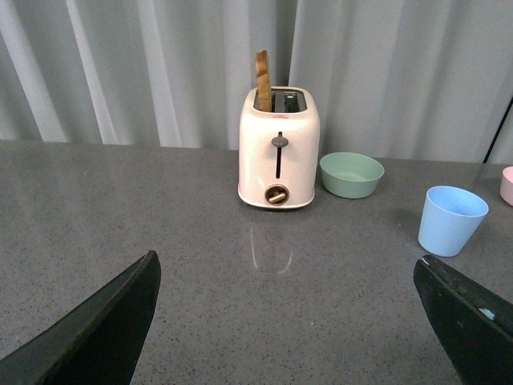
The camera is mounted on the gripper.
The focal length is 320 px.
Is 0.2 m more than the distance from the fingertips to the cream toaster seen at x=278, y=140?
Nope.
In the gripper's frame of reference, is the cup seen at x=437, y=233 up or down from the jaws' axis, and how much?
Down: 0.201 m.
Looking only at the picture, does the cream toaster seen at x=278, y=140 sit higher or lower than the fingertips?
Higher.
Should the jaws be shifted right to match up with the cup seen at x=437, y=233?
Yep.
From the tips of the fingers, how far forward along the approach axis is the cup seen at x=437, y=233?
0.288 m.
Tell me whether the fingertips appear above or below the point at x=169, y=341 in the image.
Above.
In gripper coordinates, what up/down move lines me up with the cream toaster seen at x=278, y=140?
Down: 0.091 m.
